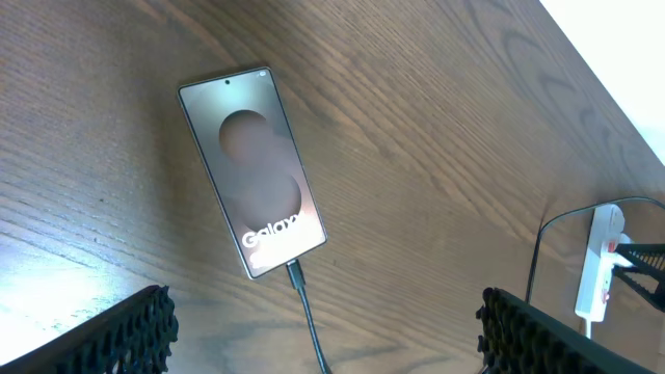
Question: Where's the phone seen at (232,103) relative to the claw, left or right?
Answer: left

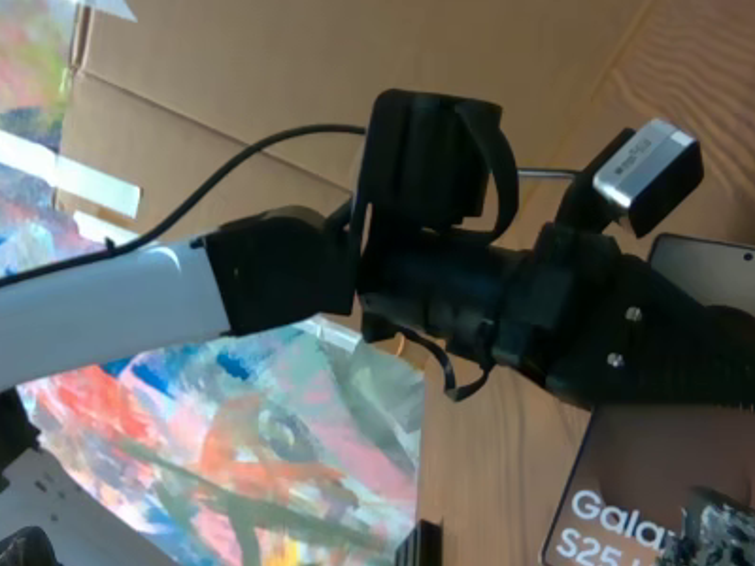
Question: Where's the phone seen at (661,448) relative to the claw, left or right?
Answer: right

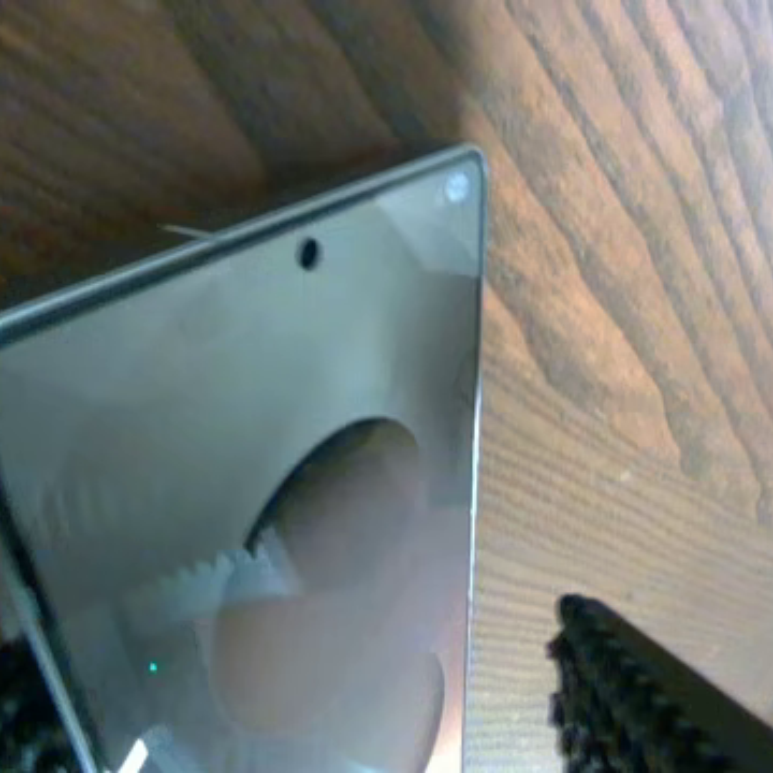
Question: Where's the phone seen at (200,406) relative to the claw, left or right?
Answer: left

